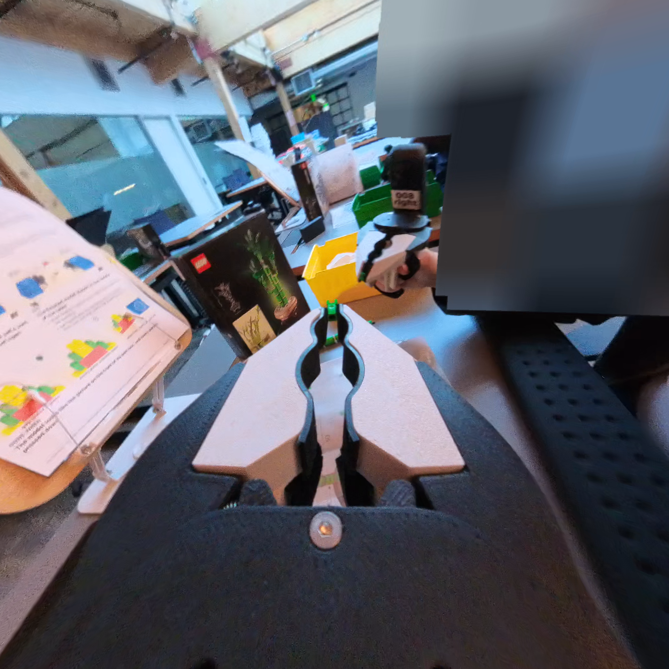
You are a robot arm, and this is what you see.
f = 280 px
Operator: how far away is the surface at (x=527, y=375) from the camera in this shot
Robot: Approximately 362mm.
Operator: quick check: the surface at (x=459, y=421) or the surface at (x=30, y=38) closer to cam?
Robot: The surface at (x=459, y=421), I think.
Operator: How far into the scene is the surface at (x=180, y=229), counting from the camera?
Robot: Around 2757mm.
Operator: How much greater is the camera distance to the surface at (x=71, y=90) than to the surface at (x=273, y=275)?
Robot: 3436mm.
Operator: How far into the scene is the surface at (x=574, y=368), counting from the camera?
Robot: About 349mm from the camera.
